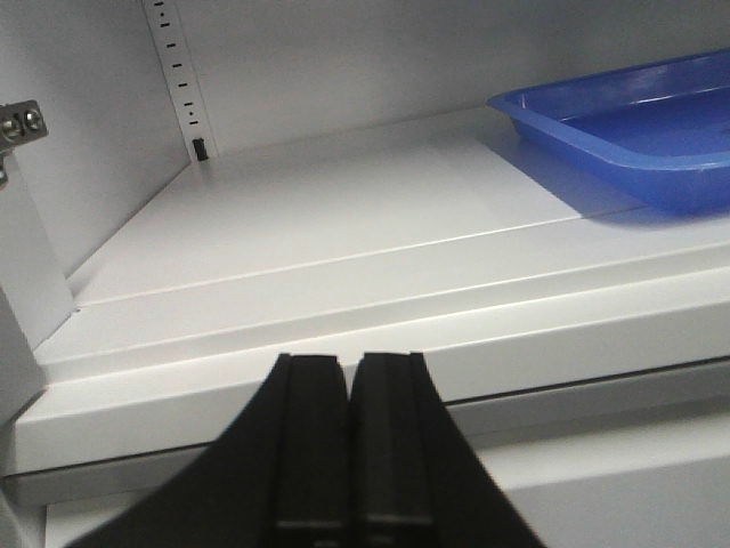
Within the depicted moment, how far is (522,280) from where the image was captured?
22.0 cm

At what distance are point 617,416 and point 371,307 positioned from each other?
4.03 inches

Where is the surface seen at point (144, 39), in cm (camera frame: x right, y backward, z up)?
(-19.9, -53.5, 20.5)

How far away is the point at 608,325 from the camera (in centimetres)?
19.7

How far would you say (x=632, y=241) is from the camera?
0.787 feet

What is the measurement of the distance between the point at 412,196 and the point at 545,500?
194 mm

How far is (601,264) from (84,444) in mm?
208

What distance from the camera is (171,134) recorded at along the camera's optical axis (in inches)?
22.23

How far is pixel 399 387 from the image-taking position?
0.10 metres

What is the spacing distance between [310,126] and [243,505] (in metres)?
0.57

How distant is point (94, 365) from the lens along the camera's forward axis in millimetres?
226

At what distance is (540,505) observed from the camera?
8.49 inches

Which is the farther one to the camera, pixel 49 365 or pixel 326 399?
pixel 49 365

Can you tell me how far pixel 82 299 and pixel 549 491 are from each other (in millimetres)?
237

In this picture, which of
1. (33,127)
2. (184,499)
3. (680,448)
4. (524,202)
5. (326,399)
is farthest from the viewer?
(524,202)

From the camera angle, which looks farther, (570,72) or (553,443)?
(570,72)

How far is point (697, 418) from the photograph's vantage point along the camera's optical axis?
0.702ft

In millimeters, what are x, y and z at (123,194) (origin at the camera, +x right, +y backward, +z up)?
(-175, -429, 46)

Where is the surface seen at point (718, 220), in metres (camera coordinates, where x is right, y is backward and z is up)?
(0.156, -0.241, 0.015)

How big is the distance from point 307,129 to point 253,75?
0.08 m

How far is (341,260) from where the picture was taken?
0.28m

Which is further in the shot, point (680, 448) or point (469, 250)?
point (469, 250)

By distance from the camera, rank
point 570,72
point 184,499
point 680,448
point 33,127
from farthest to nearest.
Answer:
point 570,72
point 33,127
point 680,448
point 184,499
